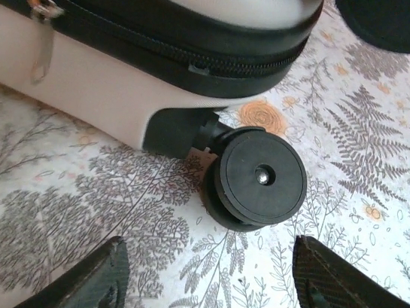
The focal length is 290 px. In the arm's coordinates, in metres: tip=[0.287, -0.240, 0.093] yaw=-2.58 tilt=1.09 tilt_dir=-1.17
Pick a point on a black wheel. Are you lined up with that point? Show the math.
Black wheel: pixel (259, 179)
Where the gripper would land if lowered straight down: (166, 293)
Offset right in the image ~ 0.043 m
Offset up in the image ~ 0.058 m
Image right, in the arm's axes = (cos(yaw), sin(yaw)) = (cos(-2.58), sin(-2.58)) = (-0.846, -0.533)
Image up, in the arm's axes = (-sin(yaw), cos(yaw)) = (0.533, -0.846)
Move = offset right * image right + offset up * image up = 0.043 * (-0.846, -0.533) + 0.058 * (0.533, -0.846) = (-0.005, -0.072) m
Goal = tip + move = (0.287, -0.240) + (-0.005, -0.072) = (0.282, -0.312) m
Distance to move = sqrt((-0.005)**2 + (-0.072)**2) = 0.072 m
Lined up (within 0.02 m)? 0.072 >= 0.02, so no
